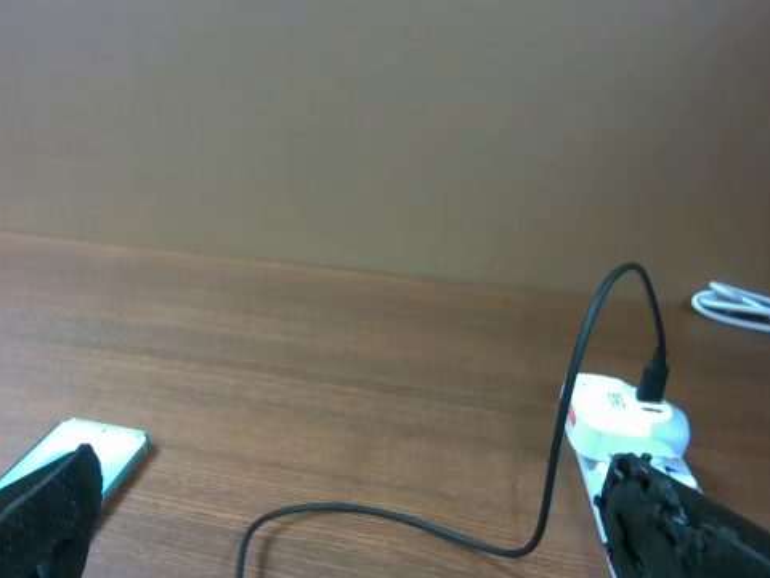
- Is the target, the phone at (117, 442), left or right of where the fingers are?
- Left
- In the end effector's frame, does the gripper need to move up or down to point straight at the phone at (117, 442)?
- Down
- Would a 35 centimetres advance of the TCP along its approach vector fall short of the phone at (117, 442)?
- No
